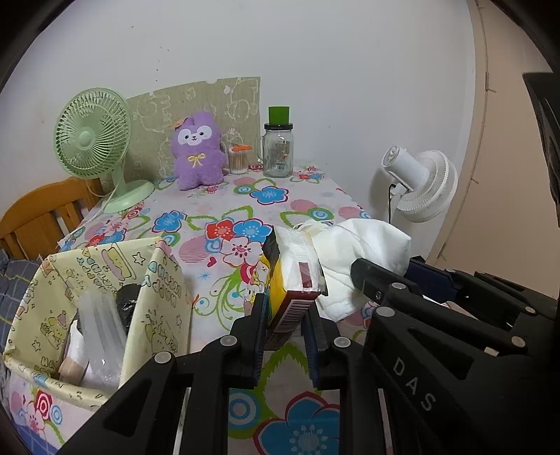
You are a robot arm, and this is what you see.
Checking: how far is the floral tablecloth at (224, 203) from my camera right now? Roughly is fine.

The camera is separated from the floral tablecloth at (224, 203) by 17 inches.

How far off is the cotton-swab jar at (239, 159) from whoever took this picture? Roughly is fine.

The distance from the camera to the cotton-swab jar at (239, 159) is 21 inches.

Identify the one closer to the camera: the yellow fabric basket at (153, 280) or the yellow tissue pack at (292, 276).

Of the yellow fabric basket at (153, 280) and the yellow tissue pack at (292, 276), the shallower in depth is the yellow tissue pack.

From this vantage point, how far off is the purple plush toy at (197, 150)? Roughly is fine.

From the viewpoint of this photo, the purple plush toy at (197, 150) is 18 inches away.

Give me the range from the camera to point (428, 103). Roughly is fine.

The depth of point (428, 103) is 24 inches.

